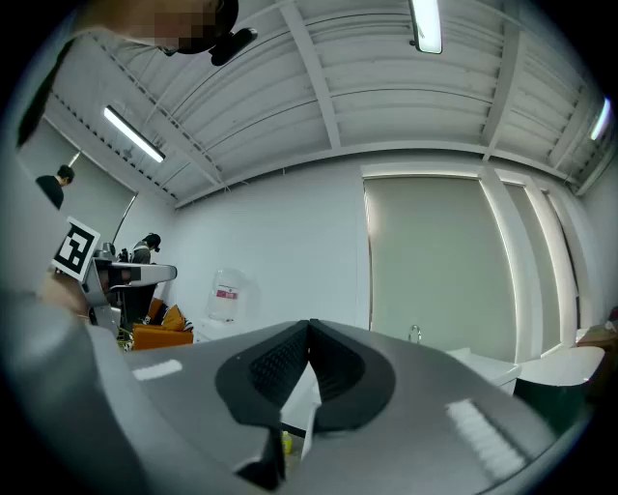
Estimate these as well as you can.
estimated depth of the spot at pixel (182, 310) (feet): 5
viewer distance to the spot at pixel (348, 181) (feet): 5
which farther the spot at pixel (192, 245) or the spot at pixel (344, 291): spot at pixel (192, 245)
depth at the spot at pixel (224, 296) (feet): 4
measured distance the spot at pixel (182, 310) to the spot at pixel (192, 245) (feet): 3
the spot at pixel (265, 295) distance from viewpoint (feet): 4
